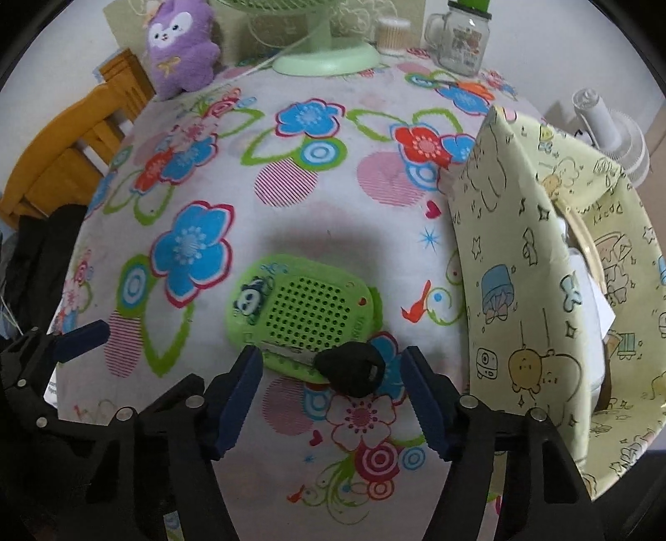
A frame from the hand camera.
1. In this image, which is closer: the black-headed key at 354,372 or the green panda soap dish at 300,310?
It looks like the black-headed key is nearer.
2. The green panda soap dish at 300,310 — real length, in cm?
9.3 cm.
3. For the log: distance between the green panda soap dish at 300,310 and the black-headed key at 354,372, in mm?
50 mm
